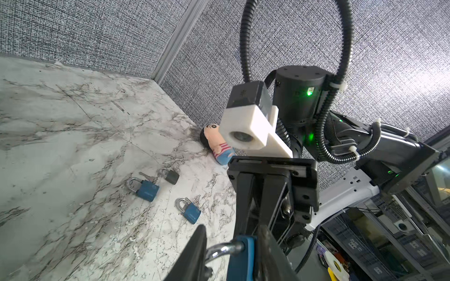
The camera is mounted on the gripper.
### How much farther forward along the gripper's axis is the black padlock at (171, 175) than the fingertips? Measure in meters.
0.275 m.

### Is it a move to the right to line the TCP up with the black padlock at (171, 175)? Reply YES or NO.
NO.

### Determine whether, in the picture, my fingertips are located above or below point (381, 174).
Below.

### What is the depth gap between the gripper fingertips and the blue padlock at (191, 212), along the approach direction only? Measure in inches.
8.1 in.

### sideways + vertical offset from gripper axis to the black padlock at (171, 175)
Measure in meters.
Left 0.155 m, then down 0.165 m.

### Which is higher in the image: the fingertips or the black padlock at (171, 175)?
The black padlock at (171, 175).

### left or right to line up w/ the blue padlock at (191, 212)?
Left.

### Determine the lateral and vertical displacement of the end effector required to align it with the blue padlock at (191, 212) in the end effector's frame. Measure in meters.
Left 0.093 m, then down 0.215 m.

